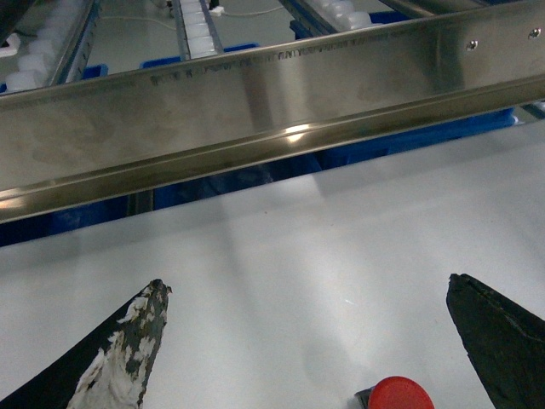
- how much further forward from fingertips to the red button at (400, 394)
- Approximately 4.1cm
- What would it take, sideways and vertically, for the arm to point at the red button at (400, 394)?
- Right 6.1cm and down 12.0cm
